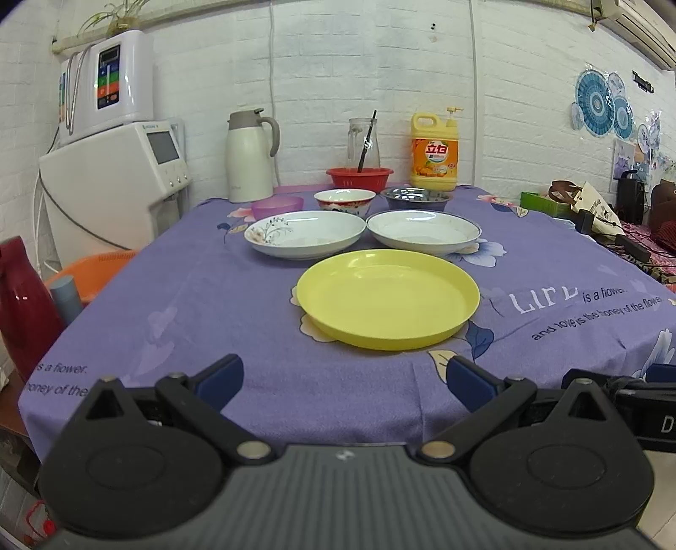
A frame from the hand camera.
What distance is pixel (602, 245) from the camera at? Answer: 28 inches
Estimate depth: pixel (584, 257). Answer: 17 inches
Camera distance of pixel (440, 93)? Answer: 34 inches
How far is it from pixel (560, 160) over to pixel (539, 80)? Answer: 13 inches
Calculate the distance from pixel (440, 93) to pixel (602, 245). Answer: 28 inches
I need to know which is nearer the camera, pixel (539, 80) or pixel (560, 160). Answer: pixel (539, 80)
From where this photo was taken, how far away is pixel (260, 143)? Answer: 30 inches
What distance separates pixel (122, 184) from the camera? Answer: 25 inches
